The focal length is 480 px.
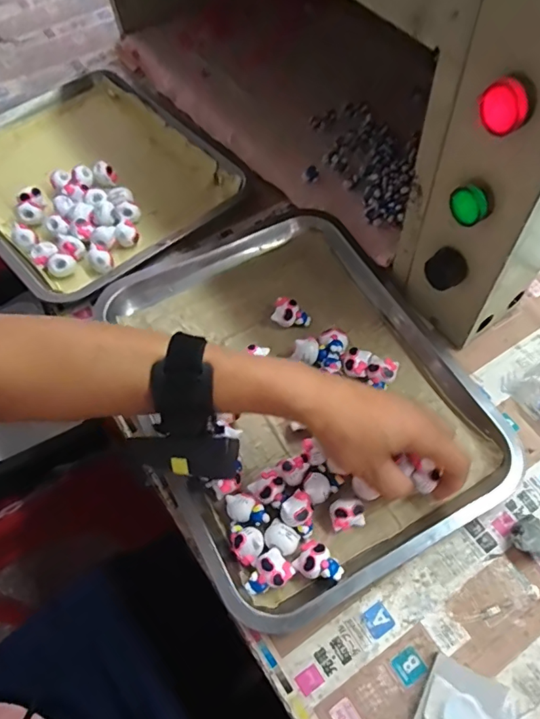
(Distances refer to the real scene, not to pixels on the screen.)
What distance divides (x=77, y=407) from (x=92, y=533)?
0.499 m

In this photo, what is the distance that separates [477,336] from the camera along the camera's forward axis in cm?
44.9

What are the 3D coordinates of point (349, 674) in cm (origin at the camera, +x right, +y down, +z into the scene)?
(5.5, 22.1, 30.8)

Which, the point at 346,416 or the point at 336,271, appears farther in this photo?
the point at 336,271

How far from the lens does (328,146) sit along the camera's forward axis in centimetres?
58.7

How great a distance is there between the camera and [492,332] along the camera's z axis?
1.484 ft

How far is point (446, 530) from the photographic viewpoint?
337mm

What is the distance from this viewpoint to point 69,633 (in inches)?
19.11

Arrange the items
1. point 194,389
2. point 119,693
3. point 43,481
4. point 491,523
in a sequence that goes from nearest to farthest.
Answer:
point 194,389
point 491,523
point 119,693
point 43,481

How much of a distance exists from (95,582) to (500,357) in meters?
0.471

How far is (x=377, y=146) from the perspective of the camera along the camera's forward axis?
0.576 meters

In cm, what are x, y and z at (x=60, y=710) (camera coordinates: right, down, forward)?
(-20.8, 35.1, 46.0)

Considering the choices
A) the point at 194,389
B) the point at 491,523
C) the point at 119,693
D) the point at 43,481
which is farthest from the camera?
the point at 43,481

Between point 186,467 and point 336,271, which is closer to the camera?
point 186,467

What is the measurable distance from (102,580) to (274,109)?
0.609 meters

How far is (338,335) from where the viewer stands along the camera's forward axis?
17.10 inches

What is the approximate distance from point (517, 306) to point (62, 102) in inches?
24.09

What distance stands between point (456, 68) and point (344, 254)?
206mm

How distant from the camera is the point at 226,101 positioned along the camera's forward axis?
2.193 feet

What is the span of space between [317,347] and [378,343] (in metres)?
0.064

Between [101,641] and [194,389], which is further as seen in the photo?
[101,641]

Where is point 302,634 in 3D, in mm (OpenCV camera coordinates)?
(23, 199, 324)

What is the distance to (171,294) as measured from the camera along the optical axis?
496 millimetres
